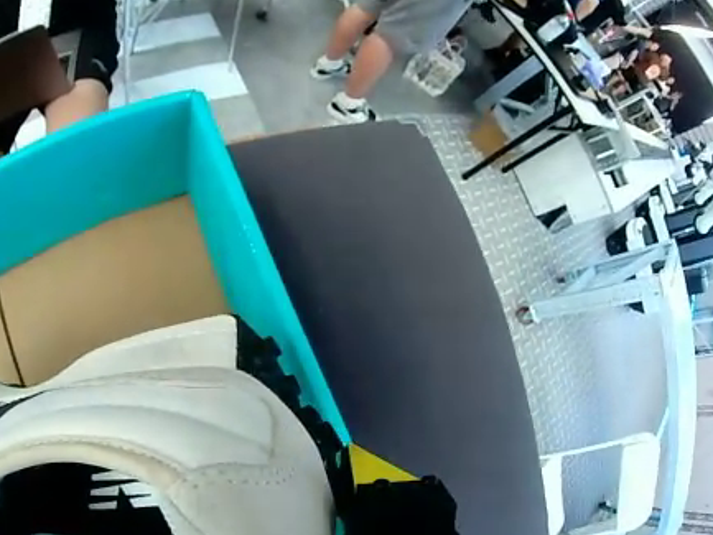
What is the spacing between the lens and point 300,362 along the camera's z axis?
0.550 feet

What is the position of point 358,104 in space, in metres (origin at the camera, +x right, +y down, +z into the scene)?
(0.021, -0.687, 1.345)

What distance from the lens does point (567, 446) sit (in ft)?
5.303

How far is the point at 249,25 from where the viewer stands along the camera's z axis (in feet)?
4.518

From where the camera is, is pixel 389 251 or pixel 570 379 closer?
pixel 389 251

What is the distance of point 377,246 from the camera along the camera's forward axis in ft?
1.225

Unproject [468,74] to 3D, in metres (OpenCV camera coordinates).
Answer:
(0.777, -1.326, 2.015)

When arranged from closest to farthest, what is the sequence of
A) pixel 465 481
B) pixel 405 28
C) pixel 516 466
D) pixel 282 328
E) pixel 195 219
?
pixel 282 328
pixel 195 219
pixel 465 481
pixel 516 466
pixel 405 28

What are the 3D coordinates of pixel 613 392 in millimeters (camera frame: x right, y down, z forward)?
(2020, 847, 2005)

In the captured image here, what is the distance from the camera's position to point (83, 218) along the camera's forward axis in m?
0.219

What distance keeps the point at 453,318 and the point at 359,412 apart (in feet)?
0.521

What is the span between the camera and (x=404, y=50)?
102.3cm

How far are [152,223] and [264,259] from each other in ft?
0.554

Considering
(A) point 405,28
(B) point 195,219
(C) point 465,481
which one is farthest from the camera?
(A) point 405,28

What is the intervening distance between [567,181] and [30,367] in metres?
2.122

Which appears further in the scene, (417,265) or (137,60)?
(137,60)

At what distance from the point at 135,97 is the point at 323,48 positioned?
36.95 inches

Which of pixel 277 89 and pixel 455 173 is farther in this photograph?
pixel 455 173

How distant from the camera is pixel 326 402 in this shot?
166 millimetres

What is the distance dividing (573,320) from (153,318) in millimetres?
2227

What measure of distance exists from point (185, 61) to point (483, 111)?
1659 millimetres

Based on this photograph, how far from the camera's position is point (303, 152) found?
14.39 inches

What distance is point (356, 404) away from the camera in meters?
0.317
